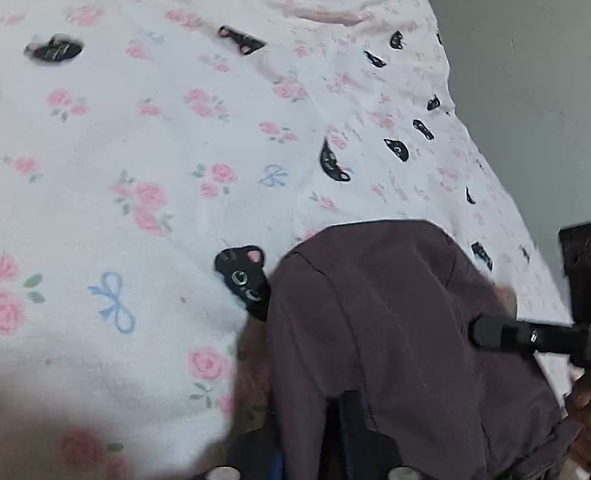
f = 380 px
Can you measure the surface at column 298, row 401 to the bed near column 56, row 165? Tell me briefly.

12.0 centimeters or so.

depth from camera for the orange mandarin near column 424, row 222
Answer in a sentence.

I can't tell, because I don't see any orange mandarin.

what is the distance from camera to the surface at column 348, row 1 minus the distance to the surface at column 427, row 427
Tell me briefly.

Something like 32.3 centimeters.

